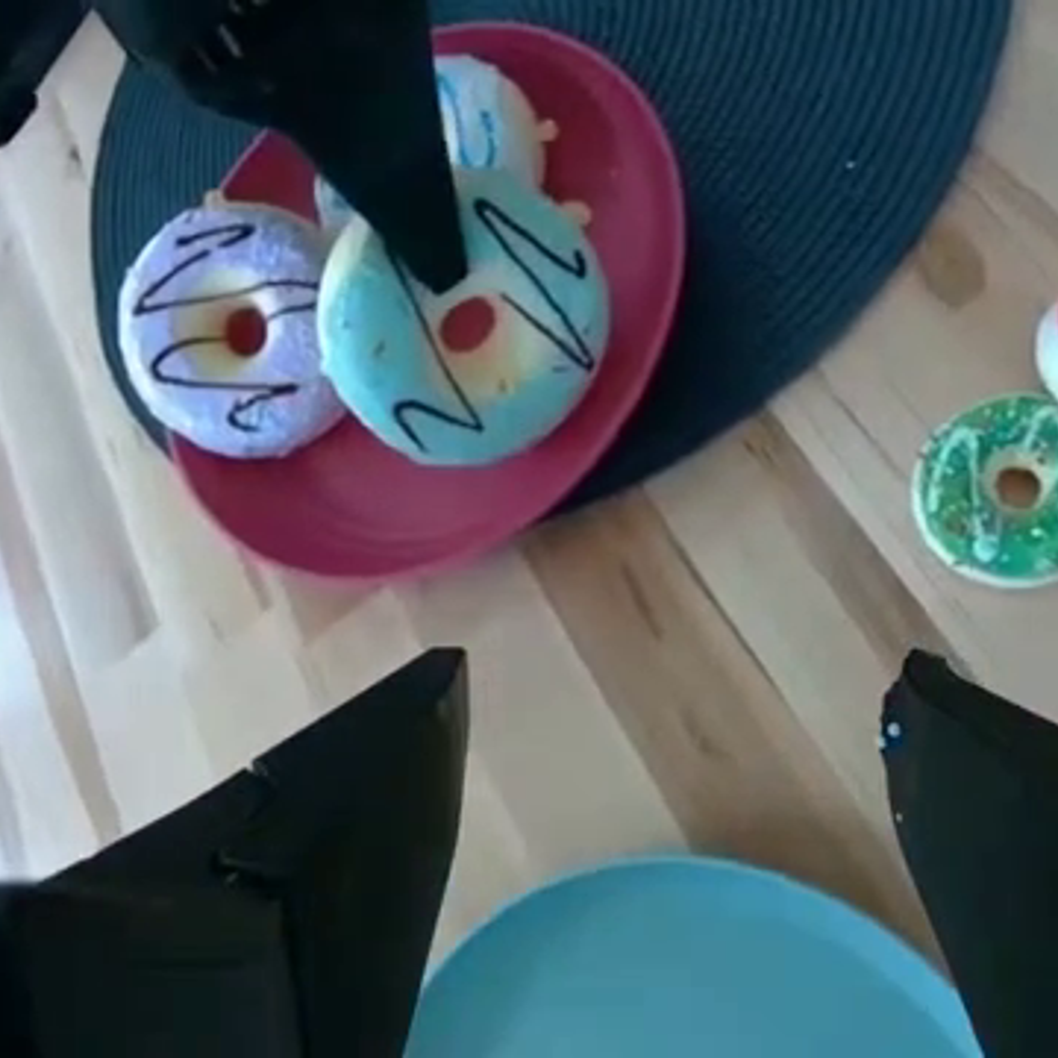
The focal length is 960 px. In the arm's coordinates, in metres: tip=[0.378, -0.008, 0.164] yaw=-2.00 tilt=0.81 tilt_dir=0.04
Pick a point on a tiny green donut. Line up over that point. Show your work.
Tiny green donut: at (1012, 545)
Where the gripper would land: (910, 802)
Error right in the image ≈ 0.033 m
Error up in the image ≈ 0.058 m
Image right, in the arm's axes = (cos(yaw), sin(yaw)) = (cos(-2.00), sin(-2.00)) = (-0.416, -0.909)
Image up, in the arm's axes = (-sin(yaw), cos(yaw)) = (0.909, -0.416)
Move = error right × image right + error up × image up = 0.033 × (-0.416, -0.909) + 0.058 × (0.909, -0.416) = (0.039, -0.054) m
New position = tip + move = (0.378, -0.008) + (0.039, -0.054) = (0.417, -0.062) m
Length of the move = √(0.039² + (-0.054)²) = 0.067 m
Lined up before moving (within 0.02 m)? 0.067 ≥ 0.02, so no
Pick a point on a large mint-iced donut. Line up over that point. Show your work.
Large mint-iced donut: at (462, 365)
Where the gripper would land: (910, 802)
Error right in the image ≈ -0.100 m
Error up in the image ≈ 0.118 m
Image right, in the arm's axes = (cos(yaw), sin(yaw)) = (cos(-2.00), sin(-2.00)) = (-0.416, -0.909)
Image up, in the arm's axes = (-sin(yaw), cos(yaw)) = (0.909, -0.416)
Move = error right × image right + error up × image up = -0.100 × (-0.416, -0.909) + 0.118 × (0.909, -0.416) = (0.149, 0.042) m
New position = tip + move = (0.378, -0.008) + (0.149, 0.042) = (0.527, 0.034) m
Length of the move = √(0.149² + 0.042²) = 0.155 m
Lined up before moving (within 0.02 m)? 0.155 ≥ 0.02, so no
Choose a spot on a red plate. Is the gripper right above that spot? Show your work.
Red plate: at (345, 512)
Where the gripper would land: (910, 802)
Error right in the image ≈ -0.171 m
Error up in the image ≈ 0.099 m
Image right, in the arm's axes = (cos(yaw), sin(yaw)) = (cos(-2.00), sin(-2.00)) = (-0.416, -0.909)
Image up, in the arm's axes = (-sin(yaw), cos(yaw)) = (0.909, -0.416)
Move = error right × image right + error up × image up = -0.171 × (-0.416, -0.909) + 0.099 × (0.909, -0.416) = (0.161, 0.114) m
New position = tip + move = (0.378, -0.008) + (0.161, 0.114) = (0.539, 0.106) m
Length of the move = √(0.161² + 0.114²) = 0.197 m
Lined up (within 0.02 m)? 0.197 ≥ 0.02, so no
